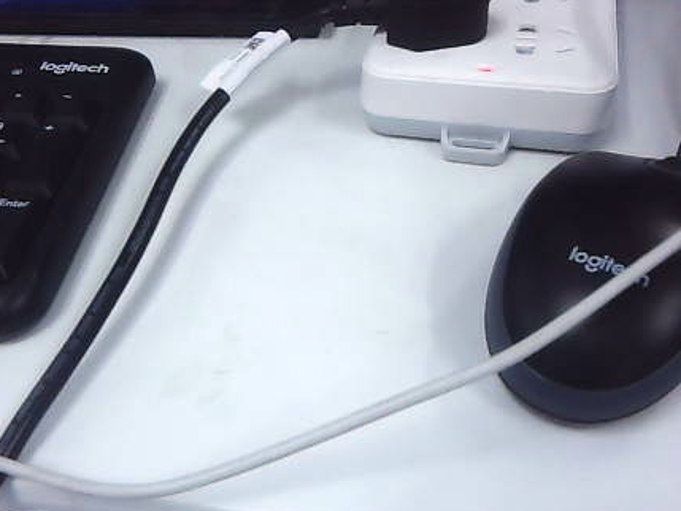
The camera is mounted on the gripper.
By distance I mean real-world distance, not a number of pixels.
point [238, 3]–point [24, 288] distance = 20.1 cm
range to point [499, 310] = 19.7 cm
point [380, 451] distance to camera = 19.0 cm
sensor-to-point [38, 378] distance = 20.6 cm
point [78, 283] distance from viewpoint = 23.3 cm
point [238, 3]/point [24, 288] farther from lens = Point [238, 3]
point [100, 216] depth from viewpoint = 25.7 cm
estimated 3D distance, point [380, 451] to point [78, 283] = 11.4 cm
